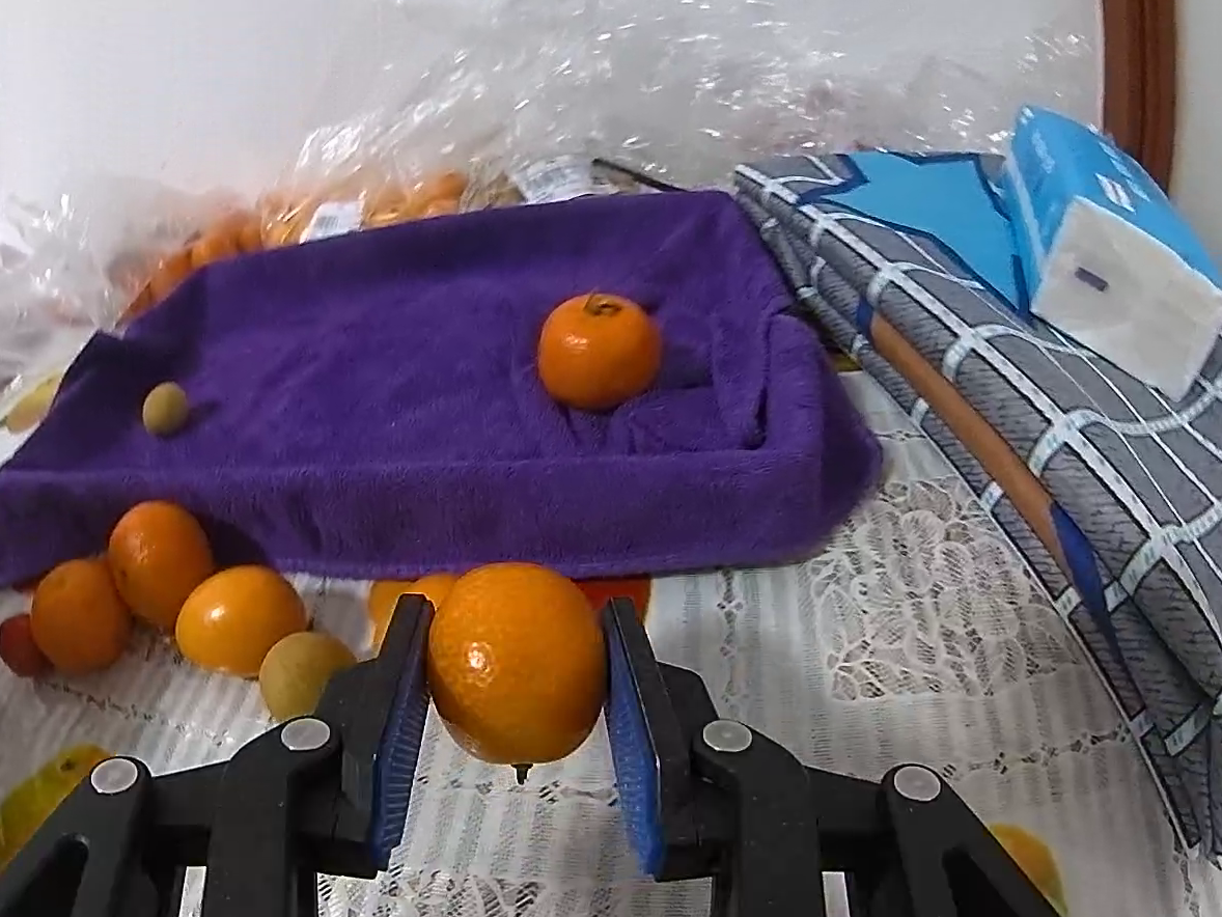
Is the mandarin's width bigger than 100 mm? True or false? False
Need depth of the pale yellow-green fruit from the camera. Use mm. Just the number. 146
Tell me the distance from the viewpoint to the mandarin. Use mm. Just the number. 208
